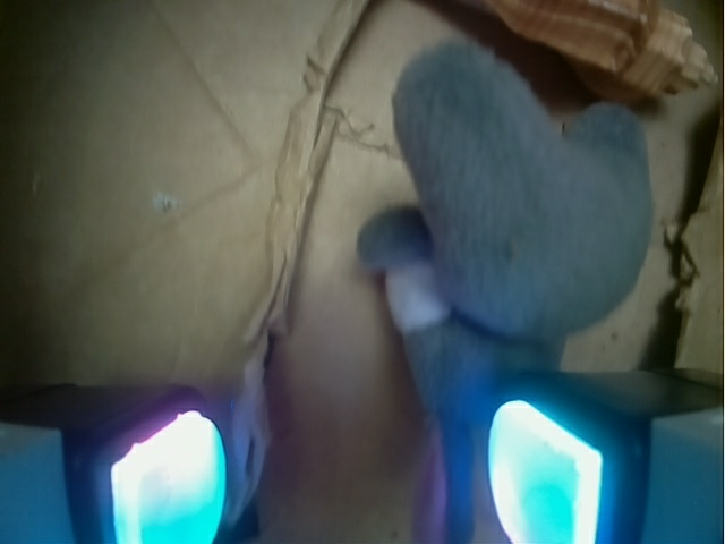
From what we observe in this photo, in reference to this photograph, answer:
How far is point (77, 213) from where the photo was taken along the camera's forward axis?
0.09 m

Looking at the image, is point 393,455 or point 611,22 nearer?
point 611,22

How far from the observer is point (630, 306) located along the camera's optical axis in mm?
95

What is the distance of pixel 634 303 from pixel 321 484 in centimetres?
9.4

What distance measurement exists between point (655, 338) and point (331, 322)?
0.09m

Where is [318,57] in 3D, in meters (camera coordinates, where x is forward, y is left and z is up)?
(0.085, 0.006, 0.051)

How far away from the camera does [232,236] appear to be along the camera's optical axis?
8.8cm

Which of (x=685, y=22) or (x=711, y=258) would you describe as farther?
(x=711, y=258)

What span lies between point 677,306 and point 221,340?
0.12 metres

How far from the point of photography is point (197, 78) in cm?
8.6

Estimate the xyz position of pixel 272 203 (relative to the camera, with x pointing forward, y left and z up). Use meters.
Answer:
(0.088, 0.017, 0.017)

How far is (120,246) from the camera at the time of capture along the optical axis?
0.09 metres

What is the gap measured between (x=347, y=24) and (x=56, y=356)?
10.5 cm

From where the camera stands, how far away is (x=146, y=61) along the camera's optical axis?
85 mm

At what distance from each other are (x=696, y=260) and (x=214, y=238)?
12.6cm

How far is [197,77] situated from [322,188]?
39 mm

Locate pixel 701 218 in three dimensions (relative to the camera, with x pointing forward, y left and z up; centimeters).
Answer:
(9.0, -9.6, 1.6)

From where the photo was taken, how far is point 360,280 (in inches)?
3.57

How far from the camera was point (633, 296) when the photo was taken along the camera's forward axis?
0.10 m

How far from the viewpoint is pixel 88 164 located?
0.09m
